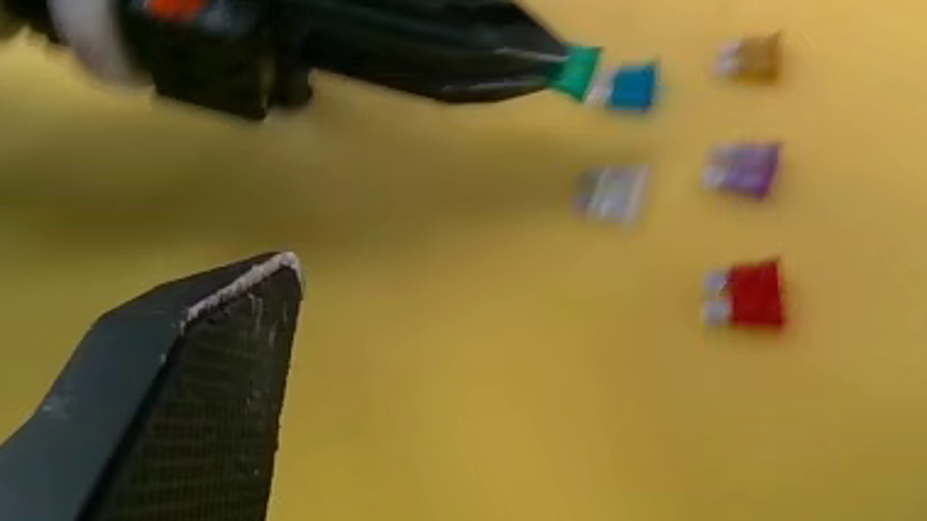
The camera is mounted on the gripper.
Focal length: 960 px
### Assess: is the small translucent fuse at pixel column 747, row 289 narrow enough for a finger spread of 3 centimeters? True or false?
true

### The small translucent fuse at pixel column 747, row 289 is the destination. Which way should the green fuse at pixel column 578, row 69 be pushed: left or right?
right

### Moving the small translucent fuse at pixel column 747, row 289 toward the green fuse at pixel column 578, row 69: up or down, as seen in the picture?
up

